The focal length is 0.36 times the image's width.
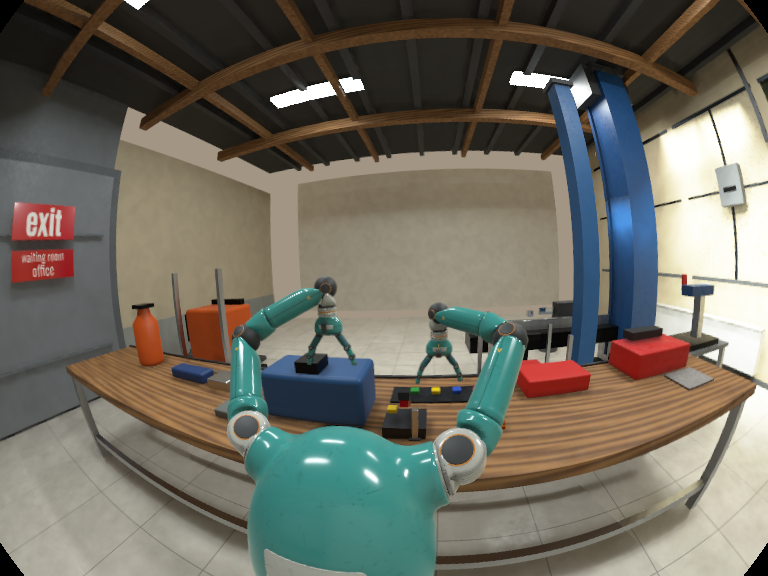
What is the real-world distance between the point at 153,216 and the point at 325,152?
14.269ft

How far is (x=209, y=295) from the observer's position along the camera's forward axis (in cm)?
498.4

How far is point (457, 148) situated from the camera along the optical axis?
6.022 meters

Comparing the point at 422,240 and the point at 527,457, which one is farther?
the point at 422,240

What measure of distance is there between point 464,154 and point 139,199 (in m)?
6.890

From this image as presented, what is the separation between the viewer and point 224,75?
2.412 meters

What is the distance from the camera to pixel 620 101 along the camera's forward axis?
2.169m

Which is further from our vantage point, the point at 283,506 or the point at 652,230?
the point at 652,230

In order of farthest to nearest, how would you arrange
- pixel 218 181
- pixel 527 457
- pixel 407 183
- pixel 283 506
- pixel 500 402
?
pixel 407 183 > pixel 218 181 > pixel 527 457 > pixel 500 402 > pixel 283 506

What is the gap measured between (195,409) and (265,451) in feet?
3.016

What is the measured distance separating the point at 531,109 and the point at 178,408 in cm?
628.5

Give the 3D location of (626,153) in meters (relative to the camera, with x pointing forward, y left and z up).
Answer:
(2.268, -3.080, 1.708)

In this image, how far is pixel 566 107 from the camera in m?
2.226

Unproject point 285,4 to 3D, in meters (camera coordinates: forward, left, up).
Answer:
(1.555, 0.957, 2.754)

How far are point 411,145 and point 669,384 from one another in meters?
6.725

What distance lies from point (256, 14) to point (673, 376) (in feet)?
15.344

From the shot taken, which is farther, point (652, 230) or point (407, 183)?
point (407, 183)

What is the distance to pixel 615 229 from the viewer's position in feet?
8.978

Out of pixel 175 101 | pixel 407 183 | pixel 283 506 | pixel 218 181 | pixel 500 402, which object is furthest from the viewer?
pixel 407 183

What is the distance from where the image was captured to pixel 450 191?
28.044 ft

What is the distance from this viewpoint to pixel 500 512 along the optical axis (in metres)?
1.223

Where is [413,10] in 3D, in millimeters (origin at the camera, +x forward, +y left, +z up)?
(1993, -332, 3120)

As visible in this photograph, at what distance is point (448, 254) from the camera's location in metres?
8.755
